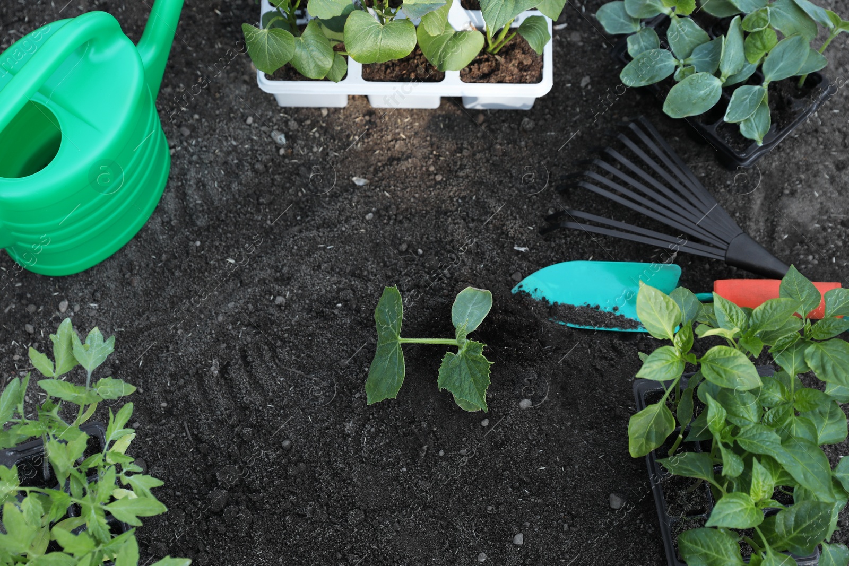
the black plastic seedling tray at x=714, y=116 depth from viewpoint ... 82.4 cm
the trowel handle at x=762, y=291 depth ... 77.2 cm
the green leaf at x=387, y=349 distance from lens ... 72.7 cm
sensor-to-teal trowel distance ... 79.1 cm
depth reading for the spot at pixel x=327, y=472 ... 77.5 cm
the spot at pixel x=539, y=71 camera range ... 78.6 cm
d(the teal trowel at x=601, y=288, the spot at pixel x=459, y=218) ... 15.4 cm
